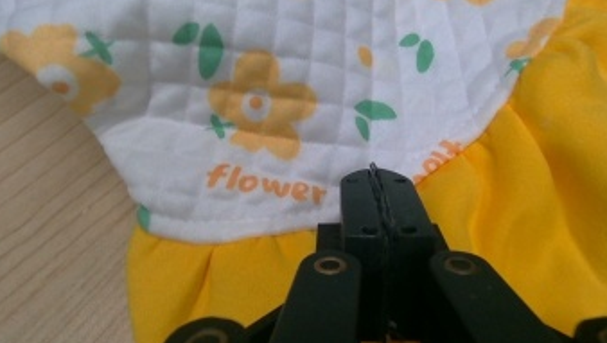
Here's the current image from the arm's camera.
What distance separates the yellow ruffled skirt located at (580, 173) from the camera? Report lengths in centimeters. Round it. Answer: 10 centimeters
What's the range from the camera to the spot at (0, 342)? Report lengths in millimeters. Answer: 105 millimeters
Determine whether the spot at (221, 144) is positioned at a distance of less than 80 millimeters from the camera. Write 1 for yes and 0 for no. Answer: 0
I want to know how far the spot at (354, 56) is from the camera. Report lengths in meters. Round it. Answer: 0.12 meters
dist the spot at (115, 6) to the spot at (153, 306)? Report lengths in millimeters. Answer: 79 millimeters
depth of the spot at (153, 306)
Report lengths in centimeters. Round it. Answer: 10 centimeters
